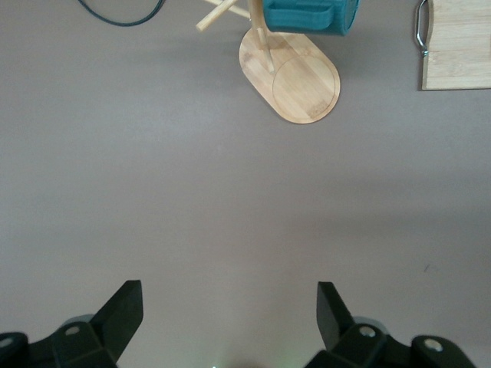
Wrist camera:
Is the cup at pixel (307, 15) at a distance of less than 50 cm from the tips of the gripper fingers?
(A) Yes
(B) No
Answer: (A) Yes
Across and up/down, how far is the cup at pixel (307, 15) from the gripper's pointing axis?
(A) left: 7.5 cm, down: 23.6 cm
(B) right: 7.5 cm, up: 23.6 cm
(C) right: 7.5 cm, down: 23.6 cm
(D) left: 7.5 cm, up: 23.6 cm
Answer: (B) right: 7.5 cm, up: 23.6 cm
